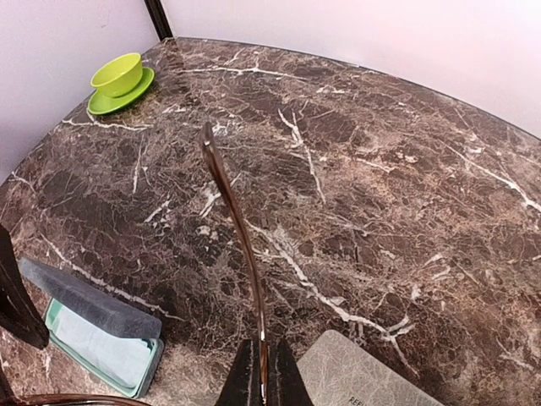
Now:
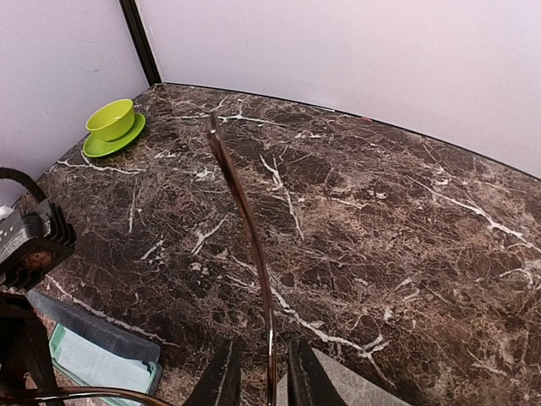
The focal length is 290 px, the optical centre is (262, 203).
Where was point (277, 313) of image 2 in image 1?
[293, 286]
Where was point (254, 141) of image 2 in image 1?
[272, 95]
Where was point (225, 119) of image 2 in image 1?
[240, 72]
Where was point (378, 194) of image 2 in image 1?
[407, 157]
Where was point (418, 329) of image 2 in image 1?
[447, 312]
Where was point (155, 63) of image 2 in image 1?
[165, 16]
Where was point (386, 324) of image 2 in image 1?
[413, 304]
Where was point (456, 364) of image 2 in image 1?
[483, 354]
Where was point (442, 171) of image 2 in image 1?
[475, 138]
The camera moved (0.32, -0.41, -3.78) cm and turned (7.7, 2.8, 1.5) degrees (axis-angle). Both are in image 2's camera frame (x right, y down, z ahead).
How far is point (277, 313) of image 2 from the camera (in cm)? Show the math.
Match in image 1: (293, 286)
Lens distortion: too large to triangulate
Estimated depth ≈ 28.5 cm
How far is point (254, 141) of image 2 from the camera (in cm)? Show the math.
Match in image 1: (272, 95)
Lens distortion: too large to triangulate
Estimated depth ≈ 47.9 cm
